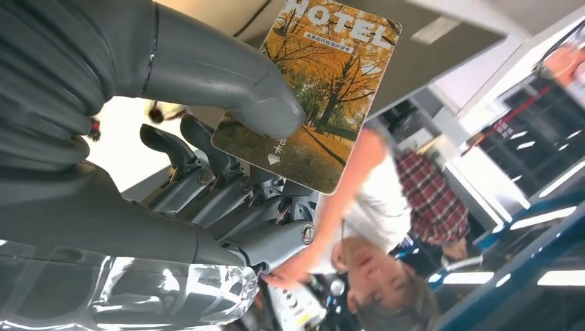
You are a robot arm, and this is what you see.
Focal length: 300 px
Query: Please report the distance between the lens and pixel 454,46. Reply in plain English.
Result: That's 33.3 cm.
Query: Report the depth value at pixel 159,118. Reply in plain English.
Result: 44.6 cm, roughly.
Query: How far away does pixel 406,113 sit from the point where this was shot? Reply in plain English.
Result: The depth is 268.5 cm.
Query: Pixel 474,91 vs pixel 310,174: how much deeper into the scene is the first? Reply in plain English.
Result: 40.3 cm more distance.
Query: Would pixel 437,192 be more than 300 cm from the camera in this shot? Answer yes or no.
Result: no
Query: Estimate the distance that separates pixel 474,91 and pixel 310,174. Reply in plain English.
Result: Close to 53.5 cm.
